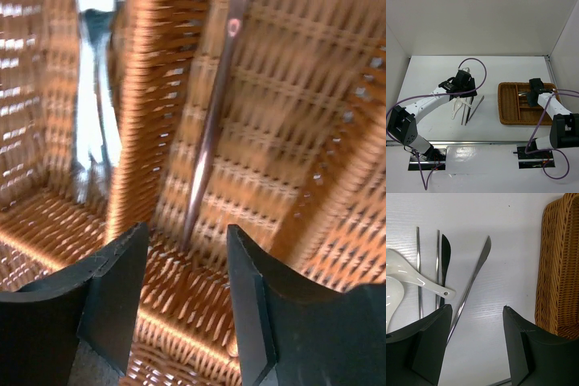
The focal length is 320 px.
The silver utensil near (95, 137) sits 20.0 cm from the camera.
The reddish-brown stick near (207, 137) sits 17.3 cm from the camera.
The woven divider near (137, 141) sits 14.2 cm from the camera.
